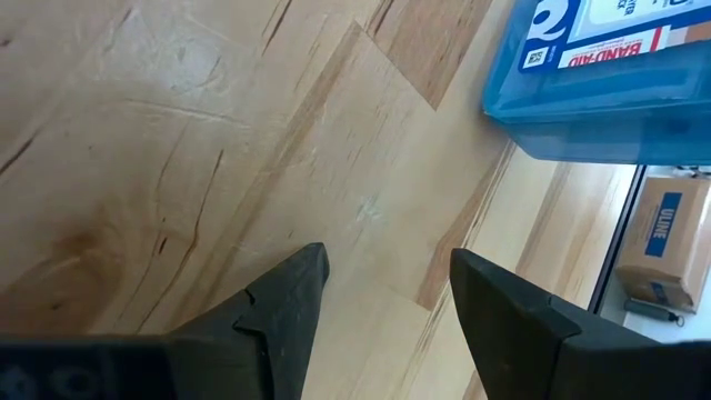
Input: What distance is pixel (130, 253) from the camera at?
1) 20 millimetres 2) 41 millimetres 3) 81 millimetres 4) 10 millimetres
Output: 3
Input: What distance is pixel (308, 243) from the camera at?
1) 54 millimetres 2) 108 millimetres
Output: 2
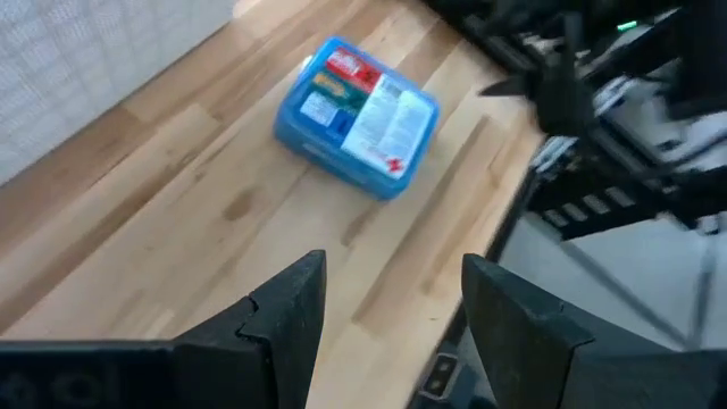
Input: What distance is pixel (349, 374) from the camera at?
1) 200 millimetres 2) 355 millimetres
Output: 2
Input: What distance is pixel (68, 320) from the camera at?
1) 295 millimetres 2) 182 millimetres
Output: 1
